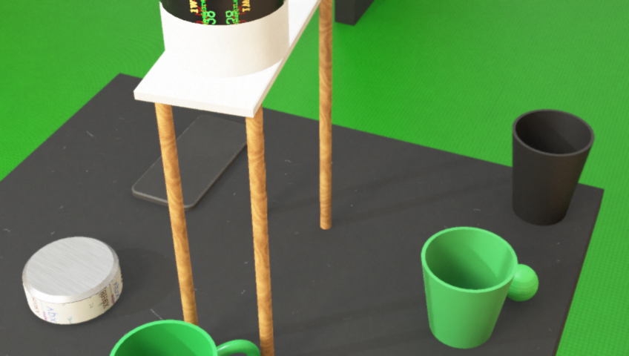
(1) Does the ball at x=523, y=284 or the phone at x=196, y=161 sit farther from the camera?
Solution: The phone.
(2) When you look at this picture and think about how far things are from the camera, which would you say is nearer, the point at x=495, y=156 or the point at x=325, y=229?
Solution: The point at x=325, y=229.
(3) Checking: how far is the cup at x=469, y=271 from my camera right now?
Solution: ~83.7 centimeters.
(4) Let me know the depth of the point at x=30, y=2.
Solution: ~307.7 centimeters.
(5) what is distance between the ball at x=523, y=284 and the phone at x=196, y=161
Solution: ~37.4 centimeters.
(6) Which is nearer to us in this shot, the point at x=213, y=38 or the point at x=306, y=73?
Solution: The point at x=213, y=38.
